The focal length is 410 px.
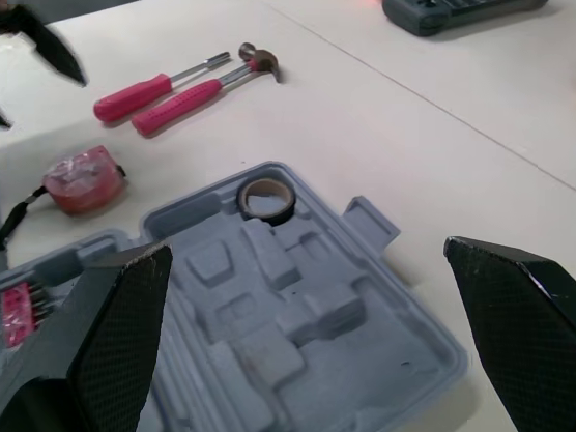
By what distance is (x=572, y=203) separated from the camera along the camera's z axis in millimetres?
301

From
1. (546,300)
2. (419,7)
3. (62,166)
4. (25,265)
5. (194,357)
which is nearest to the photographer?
(546,300)

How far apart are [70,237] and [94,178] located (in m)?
0.049

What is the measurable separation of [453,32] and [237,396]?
0.497 metres

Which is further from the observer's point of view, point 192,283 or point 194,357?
point 192,283

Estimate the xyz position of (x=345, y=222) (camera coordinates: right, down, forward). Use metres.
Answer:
(0.037, 0.004, 0.269)

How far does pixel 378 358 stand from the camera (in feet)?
0.715

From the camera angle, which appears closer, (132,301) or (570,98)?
(132,301)

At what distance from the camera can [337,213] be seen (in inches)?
10.83

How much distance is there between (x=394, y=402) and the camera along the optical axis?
199mm

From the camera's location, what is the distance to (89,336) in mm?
59

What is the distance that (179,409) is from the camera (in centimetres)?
19.7

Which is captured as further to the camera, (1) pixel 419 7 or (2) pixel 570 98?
(1) pixel 419 7

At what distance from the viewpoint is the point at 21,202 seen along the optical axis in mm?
319

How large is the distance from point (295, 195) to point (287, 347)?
0.119 metres

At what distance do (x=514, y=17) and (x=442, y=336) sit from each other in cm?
49.3

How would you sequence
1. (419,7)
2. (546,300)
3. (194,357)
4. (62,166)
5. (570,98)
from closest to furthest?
(546,300) < (194,357) < (62,166) < (570,98) < (419,7)

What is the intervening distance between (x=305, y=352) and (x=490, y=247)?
0.499 feet

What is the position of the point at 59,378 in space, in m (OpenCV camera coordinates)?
(-0.031, 0.022, 0.053)

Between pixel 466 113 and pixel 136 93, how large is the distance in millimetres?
325

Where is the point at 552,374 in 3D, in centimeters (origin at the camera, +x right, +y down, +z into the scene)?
(4.3, 2.6, 6.6)

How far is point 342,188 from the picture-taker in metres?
0.320

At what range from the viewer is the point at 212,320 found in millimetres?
236
